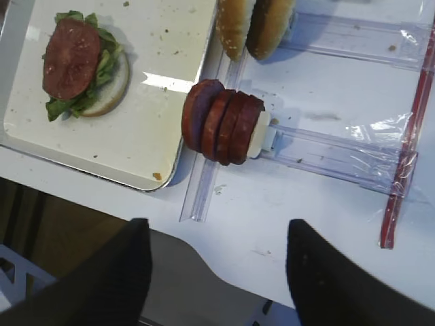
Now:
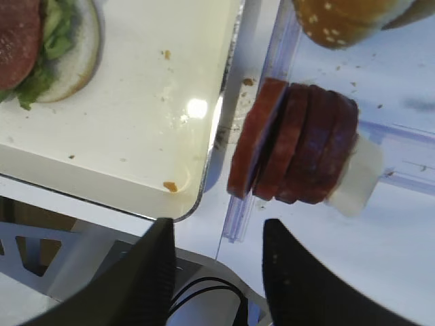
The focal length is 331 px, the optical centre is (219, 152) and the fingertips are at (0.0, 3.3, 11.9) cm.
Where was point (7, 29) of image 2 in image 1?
[78, 65]
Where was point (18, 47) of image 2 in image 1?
[82, 74]
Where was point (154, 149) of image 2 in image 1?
[149, 149]
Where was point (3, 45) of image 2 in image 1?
[73, 73]
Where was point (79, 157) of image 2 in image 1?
[99, 157]
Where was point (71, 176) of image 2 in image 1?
[92, 169]
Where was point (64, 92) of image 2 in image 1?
[100, 107]
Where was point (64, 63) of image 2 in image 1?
[104, 91]
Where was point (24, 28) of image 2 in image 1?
[88, 64]
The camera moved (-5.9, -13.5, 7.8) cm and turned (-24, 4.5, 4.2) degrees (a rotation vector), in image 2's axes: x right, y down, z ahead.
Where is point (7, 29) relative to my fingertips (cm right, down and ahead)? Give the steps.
In image 1: (78, 65)
Lens distortion: small
Without the rotation = (78, 65) rotated by (24, -4.5, -4.2) degrees = (-6, -106)
Disparity in y = -106 - 29 = -135 px
Pixels from centre = -106 - 152 = -258 px
Depth = (focal length × move down - pixels from centre × move ahead) / disparity = (331 × (-13.5) - (-258) × 7.8) / (-135) = (-4468.5 - (-2012.4)) / (-135) = -2456.1 / (-135) = 18.2 cm
Right of the camera = (x - centre x) × depth / focal length = (7 - 219) × 18.2 / 331 = -11.7 cm
Down from the camera = (y - centre y) × depth / focal length = (29 - 152) × 18.2 / 331 = -6.8 cm
Offset = (right, down, depth) - fingertips = (-11.7, -6.8, 18.2) - (0.0, 3.3, 11.9) = (-11.7, -10.1, 6.3) cm
Between the fingers? no
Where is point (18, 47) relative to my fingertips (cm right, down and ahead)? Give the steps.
In image 1: (82, 74)
Lens distortion: small
Without the rotation = (82, 74) rotated by (24, -4.5, -4.2) degrees = (3, -92)
Disparity in y = -92 - 47 = -139 px
Pixels from centre = -92 - 152 = -244 px
Depth = (focal length × move down - pixels from centre × move ahead) / disparity = (331 × (-13.5) - (-244) × 7.8) / (-139) = (-4468.5 - (-1903.2)) / (-139) = -2565.3 / (-139) = 18.5 cm
Right of the camera ≈ -11.1 cm
Down from the camera ≈ -5.8 cm
Offset = (right, down, depth) - fingertips = (-11.1, -5.8, 18.5) - (0.0, 3.3, 11.9) = (-11.1, -9.1, 6.6) cm
Between the fingers? no
